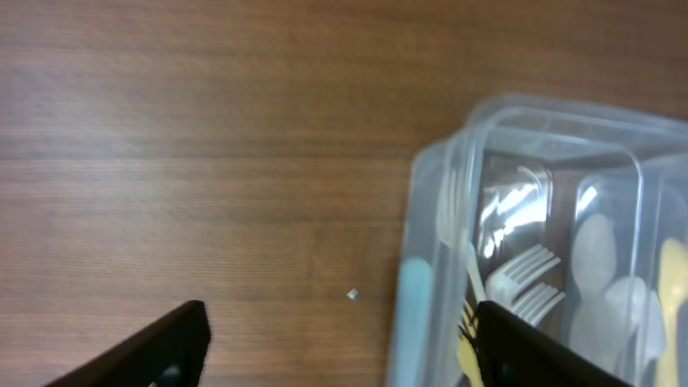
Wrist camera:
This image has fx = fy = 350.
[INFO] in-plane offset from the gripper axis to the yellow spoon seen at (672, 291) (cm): 26.2 to the right; 11.8 down
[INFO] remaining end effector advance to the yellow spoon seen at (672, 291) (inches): 5.6
